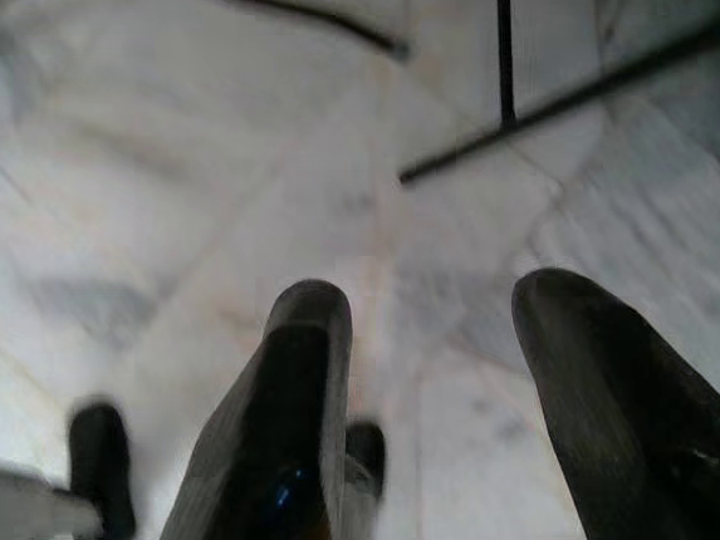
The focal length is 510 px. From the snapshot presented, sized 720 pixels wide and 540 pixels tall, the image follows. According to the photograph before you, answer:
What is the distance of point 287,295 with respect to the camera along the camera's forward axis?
0.332 feet

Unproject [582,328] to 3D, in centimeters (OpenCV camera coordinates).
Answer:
(3.3, 0.9, 7.4)

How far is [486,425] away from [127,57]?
72.6cm

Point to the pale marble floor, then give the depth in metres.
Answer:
(163, 201), 0.693 metres

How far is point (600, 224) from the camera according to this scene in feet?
2.153

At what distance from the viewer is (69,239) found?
27.44 inches

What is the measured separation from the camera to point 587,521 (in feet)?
0.238

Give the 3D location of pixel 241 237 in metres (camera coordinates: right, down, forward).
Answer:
(-0.156, -0.042, 0.682)

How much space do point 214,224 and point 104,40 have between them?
0.348 meters

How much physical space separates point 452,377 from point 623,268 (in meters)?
0.264

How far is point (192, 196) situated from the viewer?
0.691 meters

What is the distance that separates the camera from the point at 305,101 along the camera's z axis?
69.5cm

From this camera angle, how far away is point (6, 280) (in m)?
0.699

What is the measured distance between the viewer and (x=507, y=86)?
51.2 centimetres

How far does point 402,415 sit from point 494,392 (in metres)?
0.121
